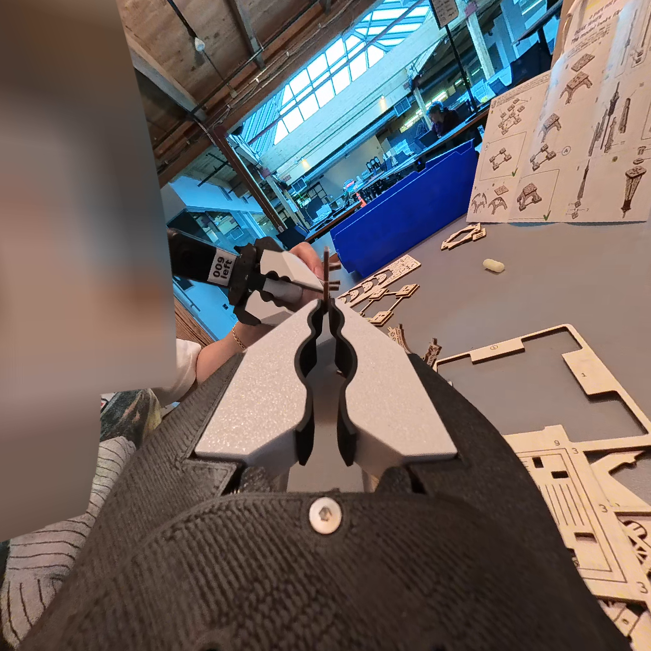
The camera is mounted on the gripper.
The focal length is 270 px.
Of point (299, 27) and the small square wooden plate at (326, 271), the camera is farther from point (299, 27).
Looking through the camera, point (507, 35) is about fifteen feet away.
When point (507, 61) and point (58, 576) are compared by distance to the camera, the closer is point (58, 576).
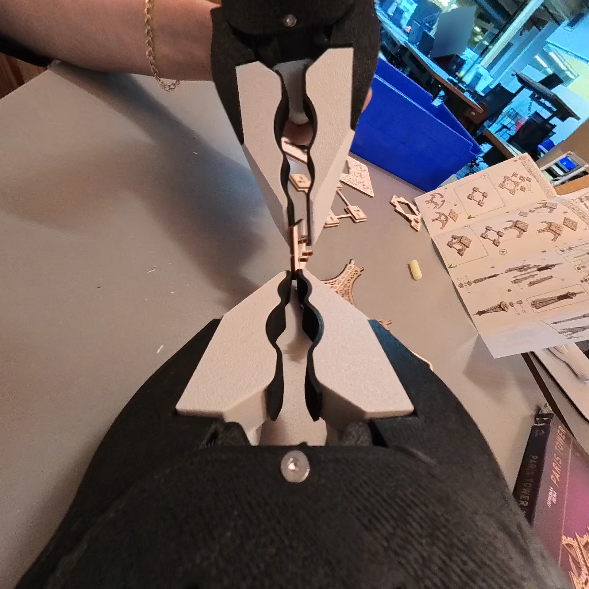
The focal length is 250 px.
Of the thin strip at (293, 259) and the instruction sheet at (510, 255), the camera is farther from the instruction sheet.
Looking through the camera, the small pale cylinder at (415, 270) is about one foot away.
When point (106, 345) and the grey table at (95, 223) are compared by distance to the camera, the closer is point (106, 345).
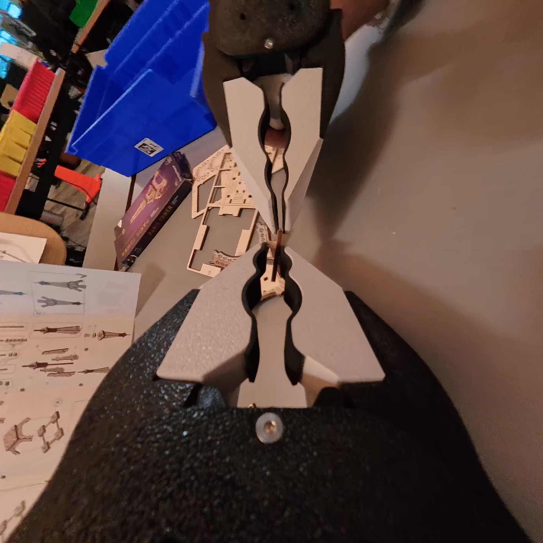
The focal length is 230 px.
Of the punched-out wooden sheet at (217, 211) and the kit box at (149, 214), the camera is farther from the kit box.
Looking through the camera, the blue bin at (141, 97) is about one foot away.
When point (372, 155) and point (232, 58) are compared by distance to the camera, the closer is point (232, 58).
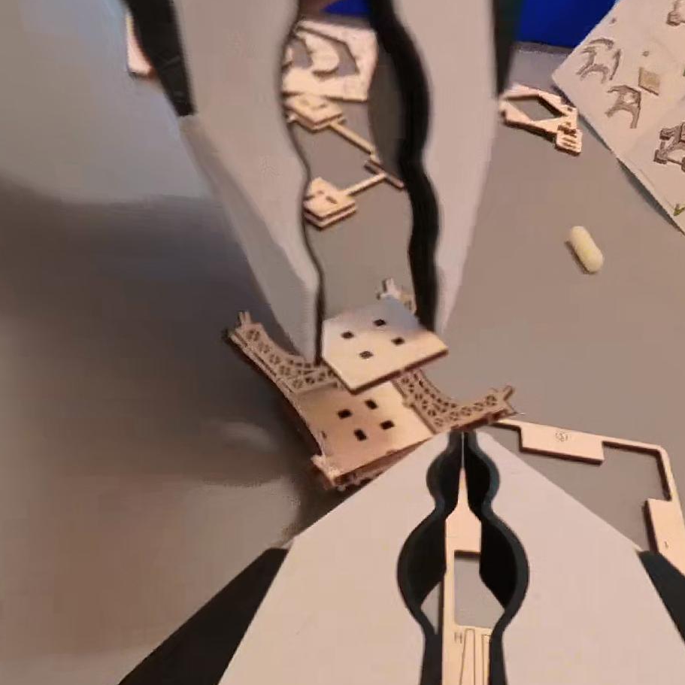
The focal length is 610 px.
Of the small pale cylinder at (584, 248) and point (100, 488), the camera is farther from the small pale cylinder at (584, 248).
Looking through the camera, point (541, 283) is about one foot away.
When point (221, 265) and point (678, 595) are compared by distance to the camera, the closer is point (678, 595).
